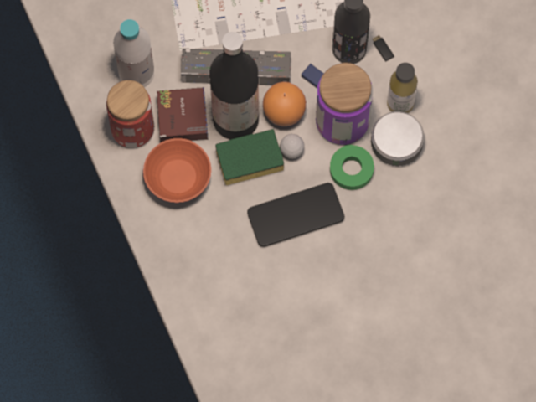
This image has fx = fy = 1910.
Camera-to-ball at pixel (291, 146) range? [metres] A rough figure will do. Roughly 3.1m from the viewpoint.
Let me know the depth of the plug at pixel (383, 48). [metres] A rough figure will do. The plug at pixel (383, 48) sits about 3.1m away.
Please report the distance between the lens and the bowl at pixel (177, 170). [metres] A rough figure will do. 3.1m from the camera.
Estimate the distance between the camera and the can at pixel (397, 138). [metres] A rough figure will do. 3.1m or so.
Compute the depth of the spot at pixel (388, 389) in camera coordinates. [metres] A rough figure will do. It's about 3.0m away.
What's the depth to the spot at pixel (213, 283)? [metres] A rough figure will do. The spot at pixel (213, 283) sits about 3.0m away.
